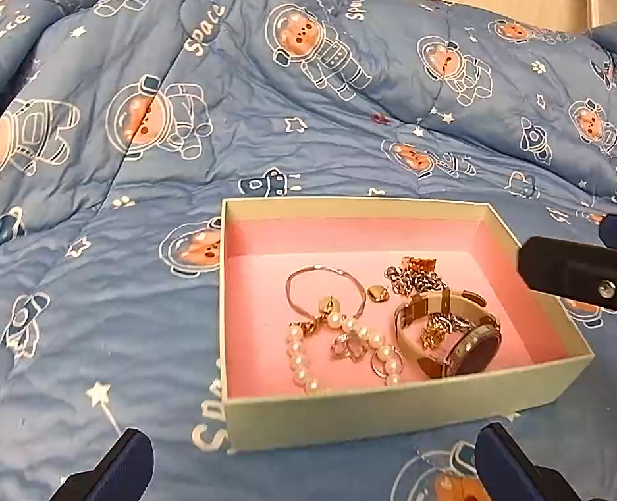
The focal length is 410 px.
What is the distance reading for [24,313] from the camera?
22.5cm

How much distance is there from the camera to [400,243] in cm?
30.3

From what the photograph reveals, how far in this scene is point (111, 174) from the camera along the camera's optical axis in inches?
13.34

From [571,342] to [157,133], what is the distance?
372 millimetres

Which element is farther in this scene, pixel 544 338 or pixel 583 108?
pixel 583 108

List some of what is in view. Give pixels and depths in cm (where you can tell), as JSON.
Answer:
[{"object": "pearl bracelet", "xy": [299, 361]}, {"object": "thin bangle", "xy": [309, 275]}, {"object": "chain", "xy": [415, 278]}, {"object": "blue astronaut-print quilt", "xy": [52, 298], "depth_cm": 23.7}, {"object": "wristwatch", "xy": [474, 344], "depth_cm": 19.6}, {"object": "open box", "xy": [408, 409], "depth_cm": 16.9}]

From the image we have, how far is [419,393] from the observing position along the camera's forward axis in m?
0.162

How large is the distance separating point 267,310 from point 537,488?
198 millimetres

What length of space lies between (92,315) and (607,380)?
351 millimetres

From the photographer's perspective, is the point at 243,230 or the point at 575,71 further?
the point at 575,71

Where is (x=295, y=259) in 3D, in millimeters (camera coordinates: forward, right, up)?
(289, -9, -7)

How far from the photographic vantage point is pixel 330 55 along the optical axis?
0.428 metres

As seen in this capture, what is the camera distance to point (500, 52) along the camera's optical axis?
0.478 m

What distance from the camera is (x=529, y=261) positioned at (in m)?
0.124

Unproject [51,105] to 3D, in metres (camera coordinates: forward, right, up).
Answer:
(0.285, -0.221, 0.136)

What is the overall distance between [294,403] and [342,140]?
0.340m

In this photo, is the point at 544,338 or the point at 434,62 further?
the point at 434,62

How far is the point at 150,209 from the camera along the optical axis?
33.2 cm
